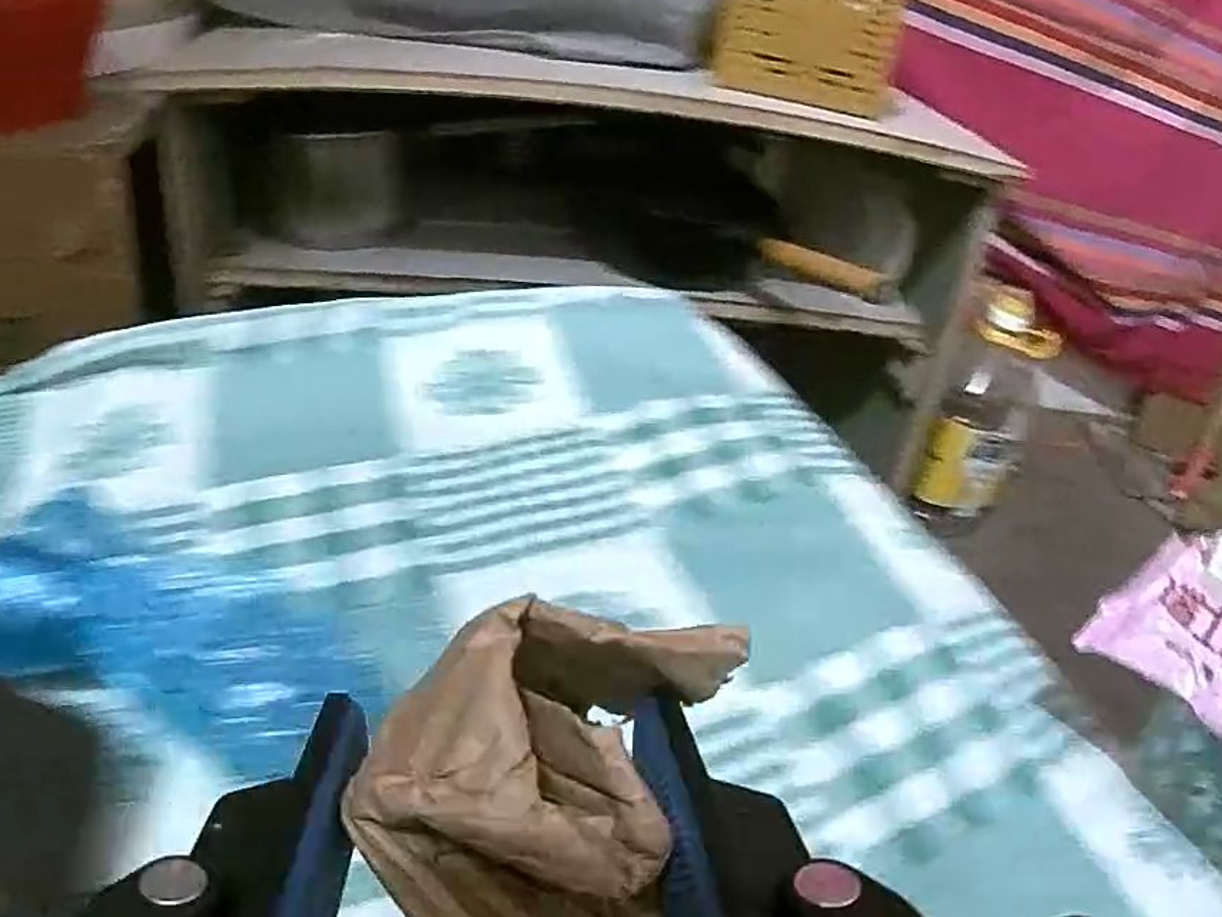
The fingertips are 9.4 cm off the tabletop.
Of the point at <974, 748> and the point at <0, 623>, the point at <974, 748> is lower.
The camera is 20.4 cm above the tabletop.
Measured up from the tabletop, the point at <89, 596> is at 3.8 cm.
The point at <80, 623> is 3.5 cm above the tabletop.
